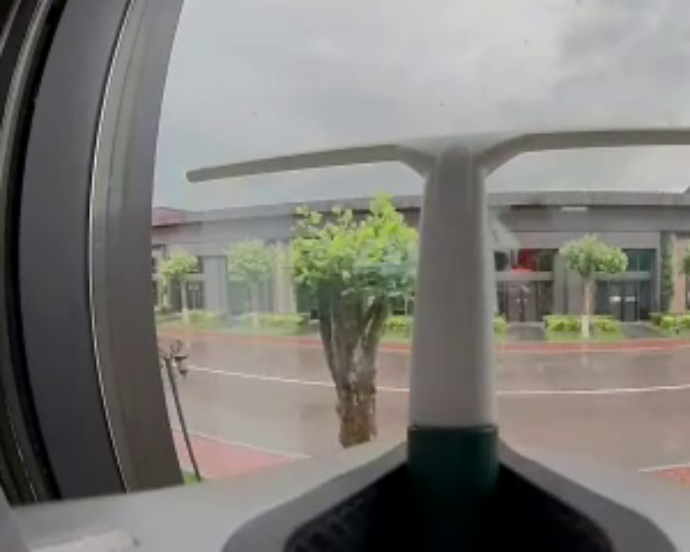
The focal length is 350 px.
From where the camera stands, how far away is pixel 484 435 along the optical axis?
3.07 inches

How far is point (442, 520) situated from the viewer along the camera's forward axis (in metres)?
0.077

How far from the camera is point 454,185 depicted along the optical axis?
98 millimetres

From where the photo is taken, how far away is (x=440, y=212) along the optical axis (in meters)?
0.097

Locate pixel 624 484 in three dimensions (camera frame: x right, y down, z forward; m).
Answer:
(0.059, 0.050, 0.055)

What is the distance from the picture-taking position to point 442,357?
87mm

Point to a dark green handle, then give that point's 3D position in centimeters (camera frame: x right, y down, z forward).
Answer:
(454, 543), at (2.3, 7.0, 7.4)

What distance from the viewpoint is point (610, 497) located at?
0.167 ft

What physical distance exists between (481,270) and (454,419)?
41 millimetres

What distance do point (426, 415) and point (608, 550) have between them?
0.169ft

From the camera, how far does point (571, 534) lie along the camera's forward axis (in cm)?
5.2

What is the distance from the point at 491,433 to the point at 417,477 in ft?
0.073

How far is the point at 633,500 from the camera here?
48 millimetres

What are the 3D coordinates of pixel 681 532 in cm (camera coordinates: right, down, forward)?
(5.6, 4.9, 3.5)

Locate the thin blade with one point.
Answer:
(497,150)
